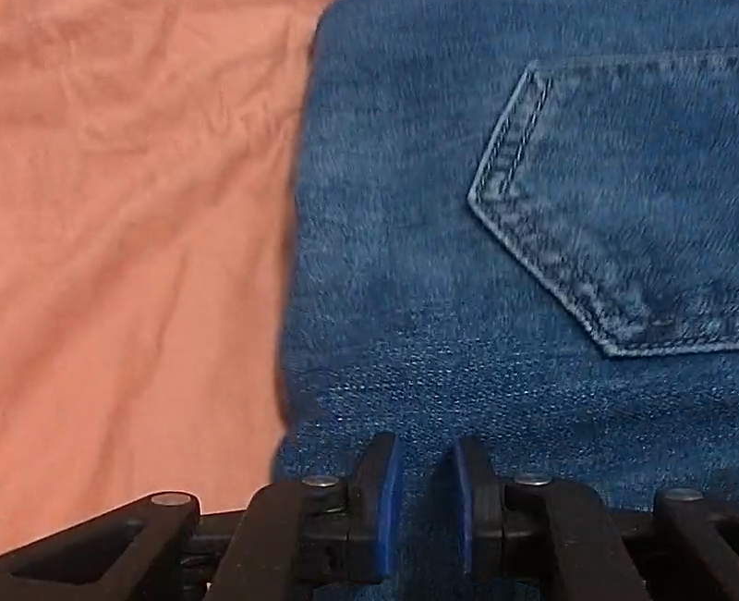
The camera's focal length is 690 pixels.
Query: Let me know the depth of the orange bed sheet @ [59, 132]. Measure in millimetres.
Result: 244 mm
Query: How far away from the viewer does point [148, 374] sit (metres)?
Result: 0.187 m
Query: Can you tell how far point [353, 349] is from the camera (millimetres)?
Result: 164 mm
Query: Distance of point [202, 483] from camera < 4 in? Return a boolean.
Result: false
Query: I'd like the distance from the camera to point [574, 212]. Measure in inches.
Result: 6.8 in
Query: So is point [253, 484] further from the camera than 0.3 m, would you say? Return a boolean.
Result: false
